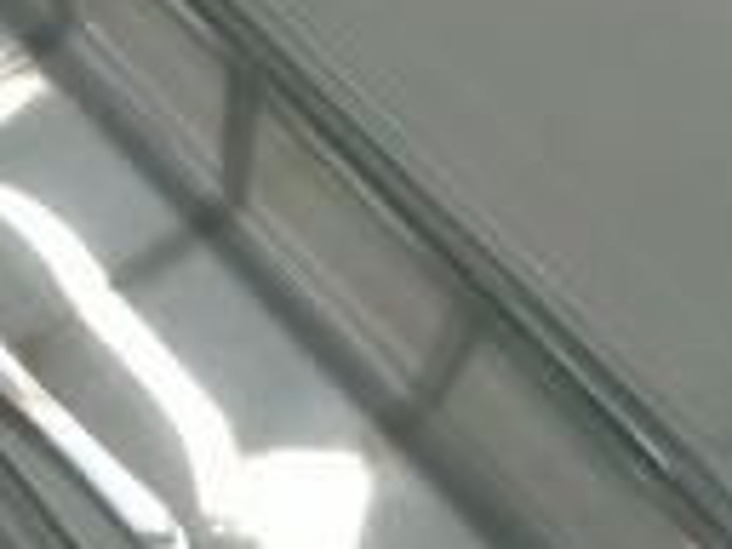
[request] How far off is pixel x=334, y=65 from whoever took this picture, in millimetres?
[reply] 237 mm
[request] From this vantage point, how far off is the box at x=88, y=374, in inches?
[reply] 8.0 in
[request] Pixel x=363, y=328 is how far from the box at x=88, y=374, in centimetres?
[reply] 4.7 cm
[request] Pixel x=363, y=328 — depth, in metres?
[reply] 0.213 m
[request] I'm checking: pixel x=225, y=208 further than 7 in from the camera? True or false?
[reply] True
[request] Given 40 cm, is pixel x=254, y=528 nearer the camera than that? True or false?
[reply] True
